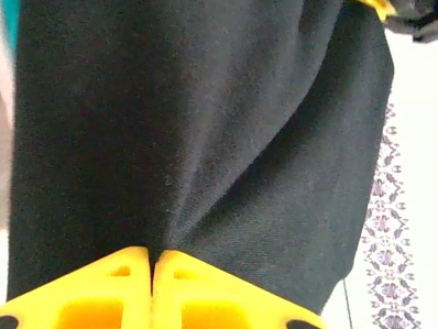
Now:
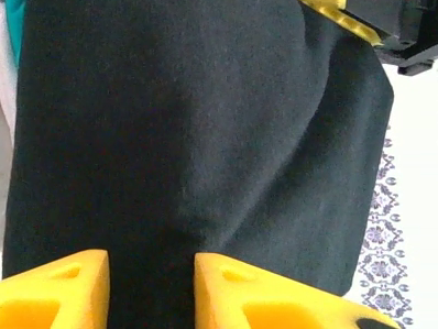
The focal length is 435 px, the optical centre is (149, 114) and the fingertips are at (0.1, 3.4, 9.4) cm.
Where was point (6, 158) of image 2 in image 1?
[1, 133]
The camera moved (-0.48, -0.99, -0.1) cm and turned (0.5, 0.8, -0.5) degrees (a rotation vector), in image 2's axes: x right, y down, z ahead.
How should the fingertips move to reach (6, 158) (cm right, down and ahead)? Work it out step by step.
Same point in image 1: (1, 133)
Lens distortion: small
With the camera's turn undone = (1, 133) rotated by (-0.5, -0.8, 0.5) degrees = (-6, 136)
Disparity in y = 136 − 158 = -22 px
Pixels from centre = 136 − 114 = 22 px
Depth = (focal length × move down − pixels from centre × move ahead) / disparity = (435 × (-0.99) − 22 × (-0.1)) / (-22) = (-430.65 − (-2.2)) / (-22) = -428.45 / (-22) = 19.5 cm
Right of the camera = (x − centre x) × depth / focal length = (6 − 149) × 19.5 / 435 = -6.4 cm
Down from the camera = (y − centre y) × depth / focal length = (158 − 114) × 19.5 / 435 = 2.0 cm
Offset = (right, down, depth) − fingertips = (-6.4, 2.0, 19.5) − (0.1, 3.4, 9.4) = (-6.5, -1.4, 10.1) cm
Between the fingers? no
